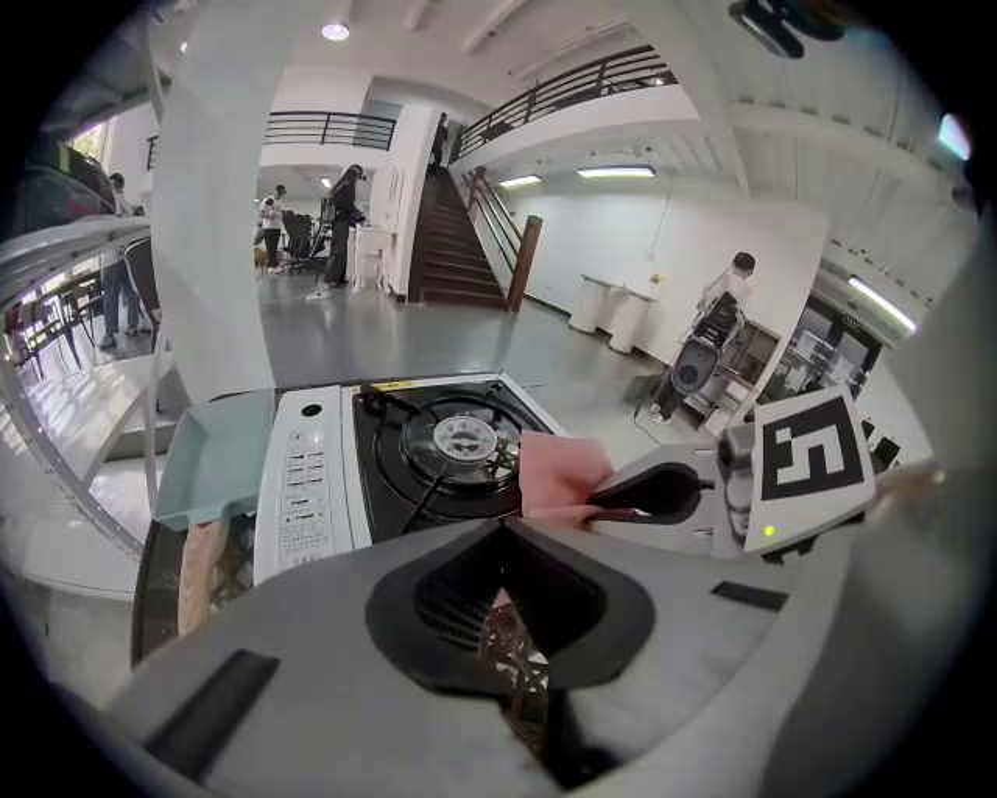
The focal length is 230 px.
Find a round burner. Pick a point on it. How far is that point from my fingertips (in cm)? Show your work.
Where the fingertips would meet: at (515, 509), depth ~ 11.0 cm
Round burner: at (461, 438), depth ~ 25.3 cm
Forward = object depth - fingertip depth = 25.3 - 11.0 = 14.3 cm
Right of the fingertips ~ -4.9 cm
Down from the fingertips ~ -1.2 cm
Total distance = sqrt(forward**2 + right**2 + down**2) = sqrt(14.3**2 + (-4.9)**2 + (-1.2)**2) = 15.2 cm
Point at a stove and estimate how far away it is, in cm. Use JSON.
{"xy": [382, 462], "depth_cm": 19.6}
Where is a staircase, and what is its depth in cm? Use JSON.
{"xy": [452, 270], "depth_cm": 282.4}
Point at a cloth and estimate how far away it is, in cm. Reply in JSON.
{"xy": [563, 473], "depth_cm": 20.2}
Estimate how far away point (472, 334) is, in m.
2.112
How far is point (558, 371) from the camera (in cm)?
187.7
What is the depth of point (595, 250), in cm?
291.1
